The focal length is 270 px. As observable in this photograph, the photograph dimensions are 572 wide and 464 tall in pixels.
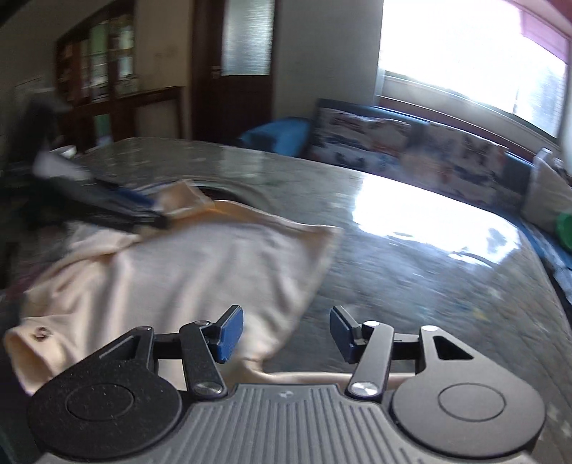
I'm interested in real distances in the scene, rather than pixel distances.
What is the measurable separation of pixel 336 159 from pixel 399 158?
0.428m

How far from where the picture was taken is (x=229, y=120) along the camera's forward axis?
2252 mm

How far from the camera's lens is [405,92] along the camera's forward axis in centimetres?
192.2

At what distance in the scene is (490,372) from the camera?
0.053m

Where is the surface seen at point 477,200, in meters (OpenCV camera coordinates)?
(1.237, -0.314, 1.373)

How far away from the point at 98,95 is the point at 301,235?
15.472 feet

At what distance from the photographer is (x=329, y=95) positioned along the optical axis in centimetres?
170.4

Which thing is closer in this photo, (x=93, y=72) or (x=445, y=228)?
(x=445, y=228)

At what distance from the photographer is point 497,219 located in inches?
17.31

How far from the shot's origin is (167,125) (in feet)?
7.453

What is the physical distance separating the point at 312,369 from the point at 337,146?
1574 millimetres

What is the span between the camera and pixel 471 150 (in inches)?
52.25

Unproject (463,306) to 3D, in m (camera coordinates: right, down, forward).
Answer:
(0.200, 0.066, 0.247)

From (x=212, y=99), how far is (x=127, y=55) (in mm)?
1470

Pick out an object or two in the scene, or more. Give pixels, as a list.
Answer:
- glass-fronted cabinet (100, 60)

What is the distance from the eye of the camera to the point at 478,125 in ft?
5.836

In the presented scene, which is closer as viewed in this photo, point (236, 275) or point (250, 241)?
point (236, 275)

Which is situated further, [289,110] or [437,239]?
[289,110]
